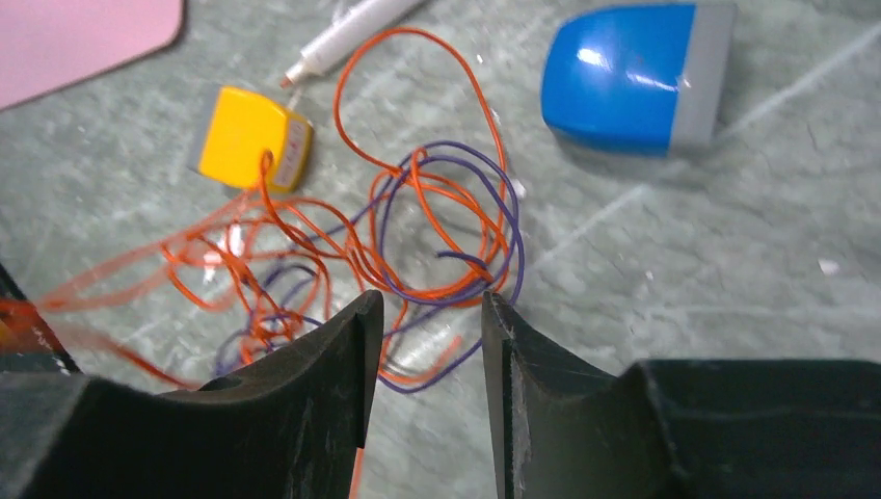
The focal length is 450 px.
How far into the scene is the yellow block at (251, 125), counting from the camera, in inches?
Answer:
7.7 in
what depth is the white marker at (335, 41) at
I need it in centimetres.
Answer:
19.5 cm
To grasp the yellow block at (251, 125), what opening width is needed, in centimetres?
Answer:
5.0 cm
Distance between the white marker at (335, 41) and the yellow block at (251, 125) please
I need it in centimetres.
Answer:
5.1 cm
